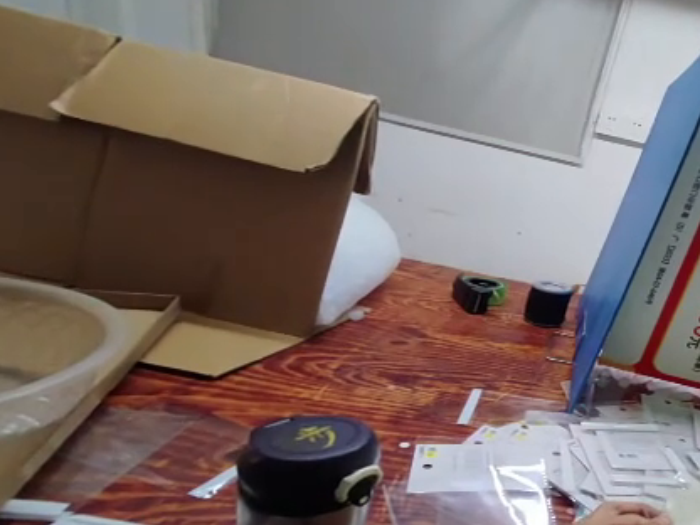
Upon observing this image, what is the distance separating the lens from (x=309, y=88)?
2.862 feet

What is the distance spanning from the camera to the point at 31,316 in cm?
74.5

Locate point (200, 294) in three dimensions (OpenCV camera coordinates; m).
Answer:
(-0.200, 0.071, 0.993)

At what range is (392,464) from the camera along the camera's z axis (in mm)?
565

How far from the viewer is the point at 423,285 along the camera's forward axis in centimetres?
126.4

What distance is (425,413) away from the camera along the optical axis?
2.205 feet

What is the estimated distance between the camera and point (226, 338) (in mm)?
901

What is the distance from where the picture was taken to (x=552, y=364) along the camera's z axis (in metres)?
0.835

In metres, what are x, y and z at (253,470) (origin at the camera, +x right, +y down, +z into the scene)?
(-0.049, 0.137, 0.300)

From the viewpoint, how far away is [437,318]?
3.448 feet

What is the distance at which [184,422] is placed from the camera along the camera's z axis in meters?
0.672

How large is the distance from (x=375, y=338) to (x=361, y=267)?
0.160 m

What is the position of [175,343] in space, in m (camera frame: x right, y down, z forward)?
(-0.210, 0.149, 0.878)

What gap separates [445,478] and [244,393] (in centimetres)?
29.4

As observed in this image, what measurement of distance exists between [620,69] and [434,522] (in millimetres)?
1943

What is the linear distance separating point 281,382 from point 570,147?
1615mm

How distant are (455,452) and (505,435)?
0.231 feet

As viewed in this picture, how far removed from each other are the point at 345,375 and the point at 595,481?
0.397m
